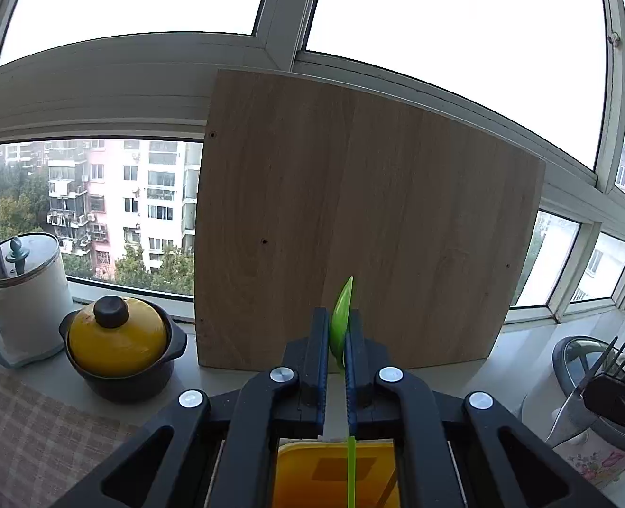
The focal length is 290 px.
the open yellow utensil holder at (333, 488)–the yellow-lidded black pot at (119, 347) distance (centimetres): 28
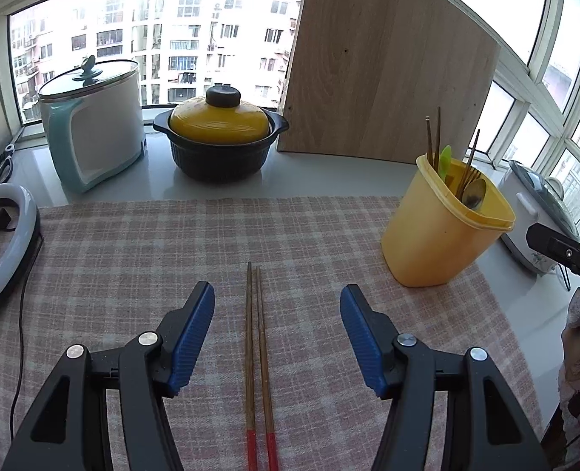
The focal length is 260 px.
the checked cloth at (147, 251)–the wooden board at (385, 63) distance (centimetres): 49
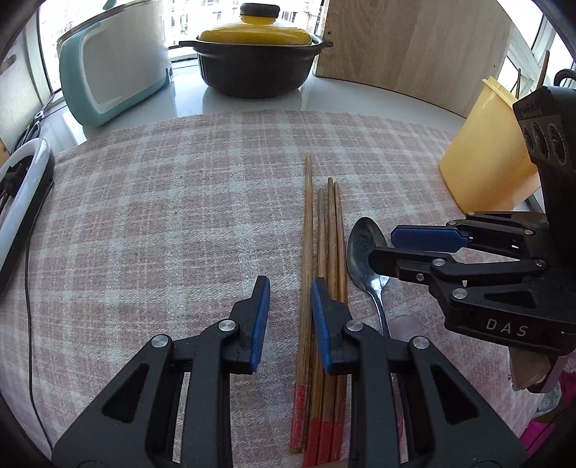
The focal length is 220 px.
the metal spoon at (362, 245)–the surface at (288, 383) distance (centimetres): 10
